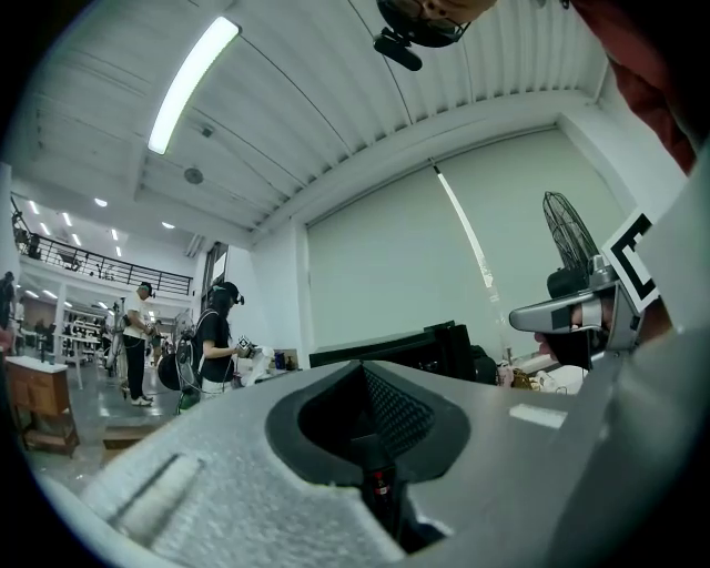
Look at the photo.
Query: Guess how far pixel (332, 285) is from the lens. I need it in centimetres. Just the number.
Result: 183
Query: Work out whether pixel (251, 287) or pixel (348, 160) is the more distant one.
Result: pixel (251, 287)
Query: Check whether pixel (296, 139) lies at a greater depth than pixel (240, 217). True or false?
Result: false
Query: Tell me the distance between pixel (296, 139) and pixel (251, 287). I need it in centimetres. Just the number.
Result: 210
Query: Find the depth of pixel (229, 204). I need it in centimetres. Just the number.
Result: 184
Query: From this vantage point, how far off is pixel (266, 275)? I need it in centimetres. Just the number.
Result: 216
